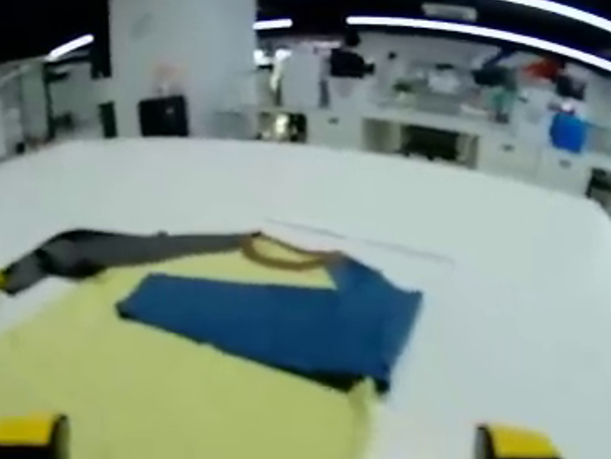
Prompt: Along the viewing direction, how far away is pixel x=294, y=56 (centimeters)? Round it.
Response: 240 cm

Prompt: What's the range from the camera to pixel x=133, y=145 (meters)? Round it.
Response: 1.28 m

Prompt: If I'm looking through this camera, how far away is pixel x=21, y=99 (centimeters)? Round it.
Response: 424 cm

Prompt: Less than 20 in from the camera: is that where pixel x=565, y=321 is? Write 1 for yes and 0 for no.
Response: 1

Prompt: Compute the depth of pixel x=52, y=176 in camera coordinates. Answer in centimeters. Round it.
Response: 92 cm

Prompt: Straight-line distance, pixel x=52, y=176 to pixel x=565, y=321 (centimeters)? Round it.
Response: 126 cm

